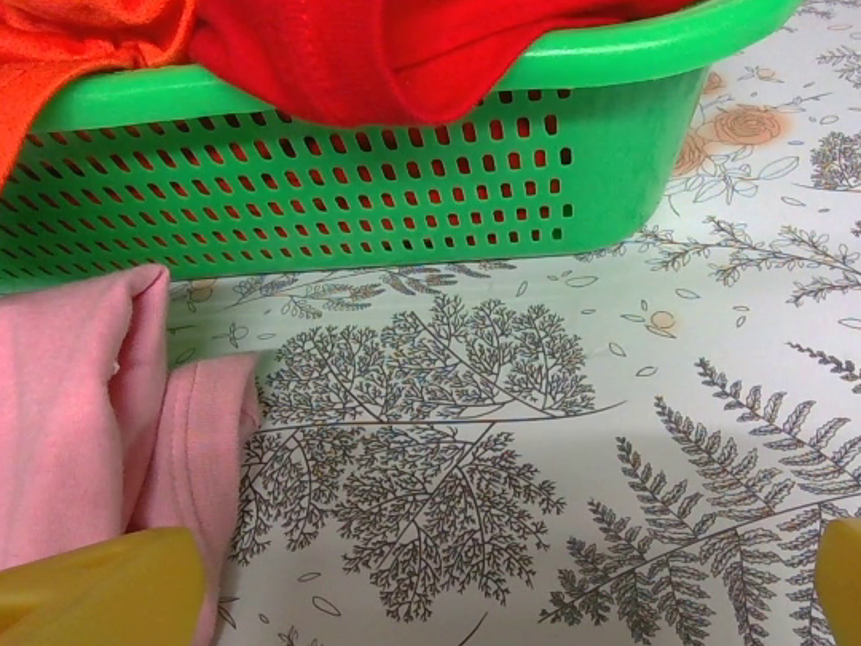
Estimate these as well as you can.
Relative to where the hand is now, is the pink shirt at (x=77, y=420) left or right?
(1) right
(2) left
2
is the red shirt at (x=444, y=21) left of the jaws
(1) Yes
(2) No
1
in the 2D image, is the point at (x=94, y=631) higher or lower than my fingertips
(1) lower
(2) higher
1
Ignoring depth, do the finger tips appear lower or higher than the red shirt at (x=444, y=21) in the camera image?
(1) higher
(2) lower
2
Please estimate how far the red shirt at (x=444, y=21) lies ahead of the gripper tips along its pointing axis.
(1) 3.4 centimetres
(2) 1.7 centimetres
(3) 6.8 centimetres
3
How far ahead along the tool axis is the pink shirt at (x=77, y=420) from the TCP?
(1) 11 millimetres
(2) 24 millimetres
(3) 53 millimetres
3
